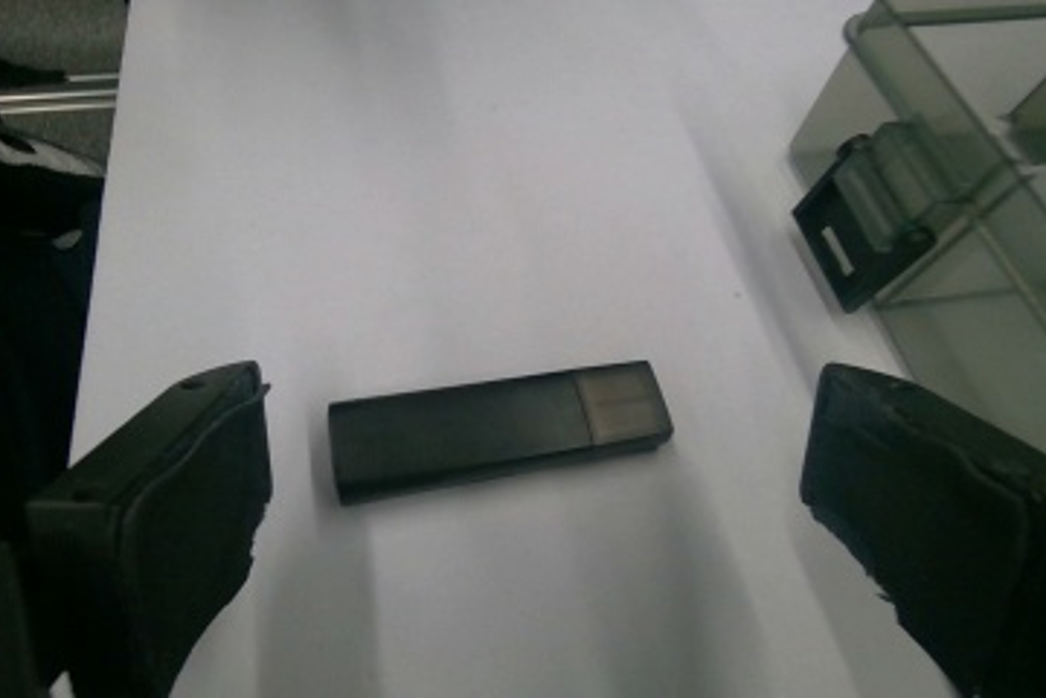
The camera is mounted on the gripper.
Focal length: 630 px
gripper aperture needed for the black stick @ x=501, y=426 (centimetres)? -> 1.7 centimetres
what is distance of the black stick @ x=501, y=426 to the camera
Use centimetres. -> 11.3 centimetres
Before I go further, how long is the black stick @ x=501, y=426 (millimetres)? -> 61 millimetres
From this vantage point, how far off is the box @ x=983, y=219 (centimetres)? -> 10.6 centimetres
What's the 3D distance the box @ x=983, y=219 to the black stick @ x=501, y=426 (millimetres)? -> 89 millimetres
